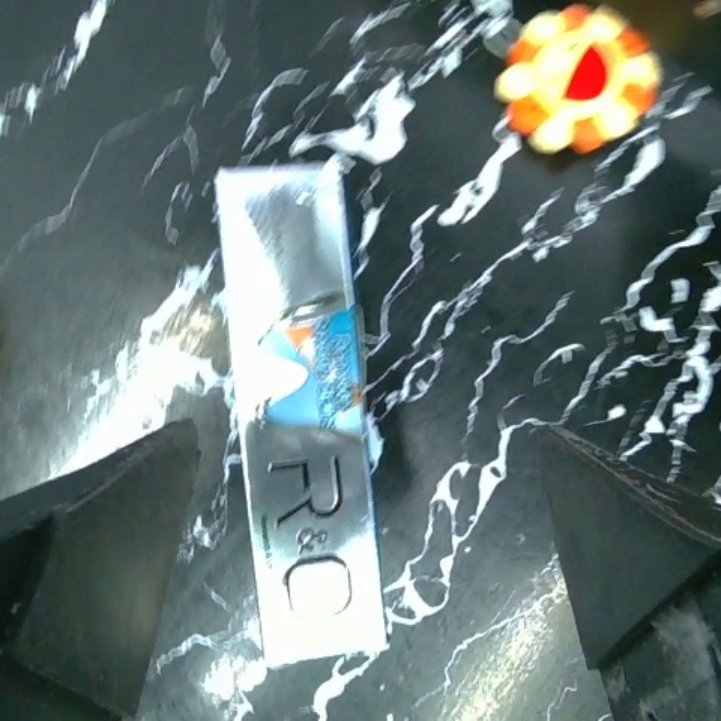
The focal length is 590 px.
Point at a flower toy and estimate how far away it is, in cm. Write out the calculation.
Position in the image: (579, 81)
Endpoints: (520, 34), (631, 128)
Size in the image = √((631 − 520)² + (128 − 34)²) = 145 px
Real size ≈ 6.6 cm
Distance from the camera = focal length × real size / size in the image = 590 × 6.6 / 145 = 26.9 cm
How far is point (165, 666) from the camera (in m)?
0.247
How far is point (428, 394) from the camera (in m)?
0.265
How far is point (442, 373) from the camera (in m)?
0.266
